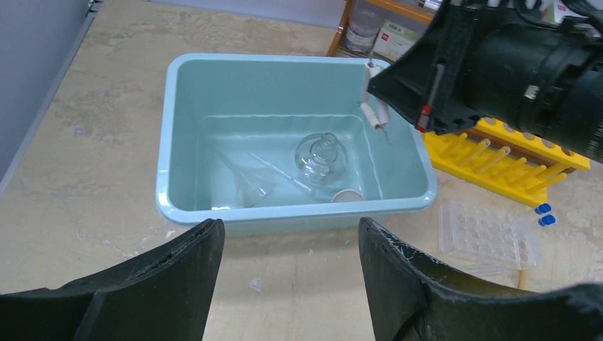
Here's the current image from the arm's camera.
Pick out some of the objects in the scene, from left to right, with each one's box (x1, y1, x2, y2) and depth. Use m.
- light blue plastic bin: [156, 53, 437, 236], 0.445 m
- clear funnel: [216, 151, 276, 207], 0.452 m
- clear plastic jar: [346, 9, 382, 53], 0.556 m
- yellow test tube rack: [423, 118, 590, 207], 0.469 m
- clear plastic well plate: [439, 200, 540, 269], 0.476 m
- wooden stick: [517, 269, 528, 290], 0.460 m
- blue tube cap: [538, 215, 556, 227], 0.411 m

